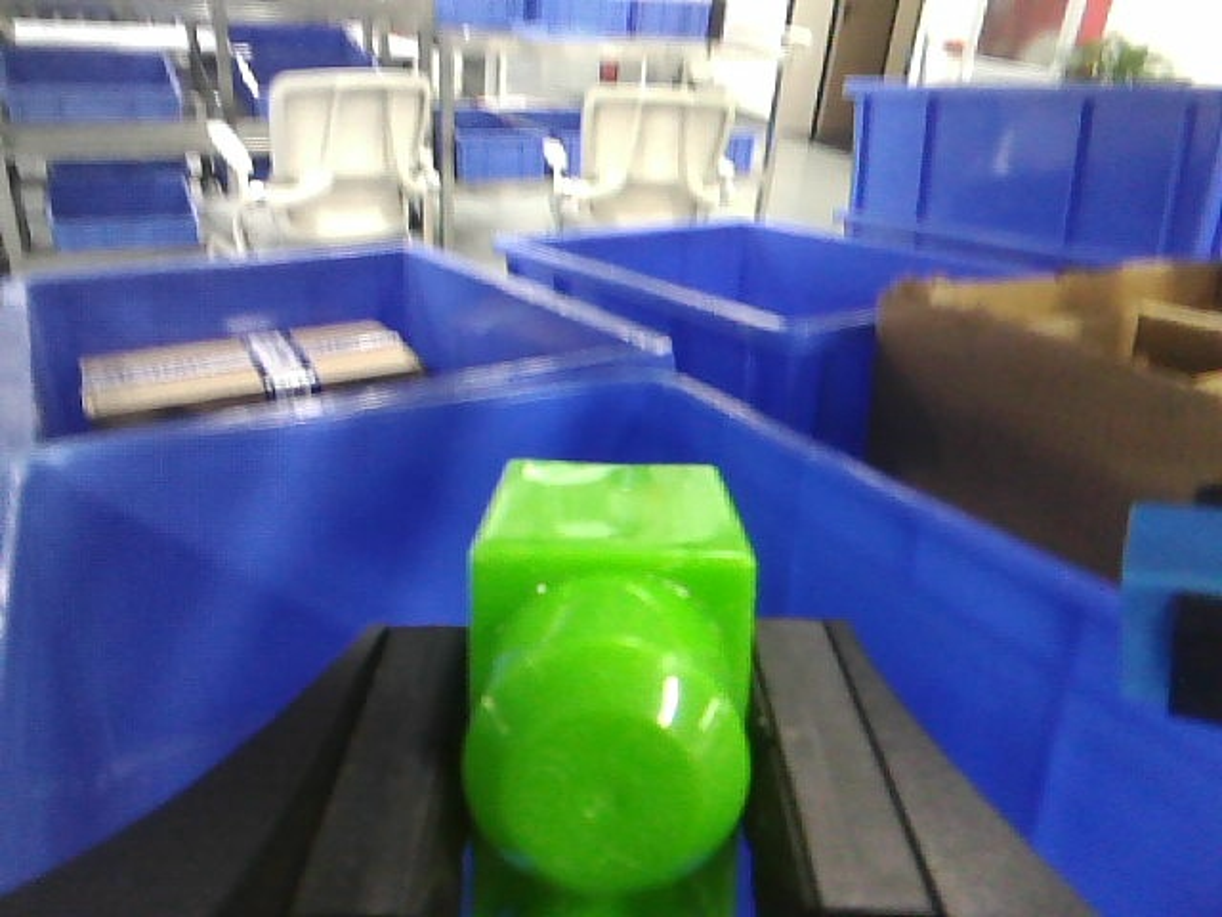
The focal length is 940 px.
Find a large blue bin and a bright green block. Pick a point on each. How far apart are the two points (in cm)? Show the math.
Large blue bin: at (180, 558), depth: about 41.5 cm
Bright green block: at (613, 572), depth: about 9.8 cm
Gap across the image: about 18.6 cm
Depth gap = 41.5 - 9.8 = 31.7 cm
Total distance = sqrt(gap across the image^2 + depth gap^2) = sqrt(18.6^2 + 31.7^2) = 36.8 cm
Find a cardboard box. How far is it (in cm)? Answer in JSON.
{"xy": [134, 386], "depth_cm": 69.7}
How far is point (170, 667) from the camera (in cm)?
42.7
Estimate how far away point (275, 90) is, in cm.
188.4
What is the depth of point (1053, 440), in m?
0.50
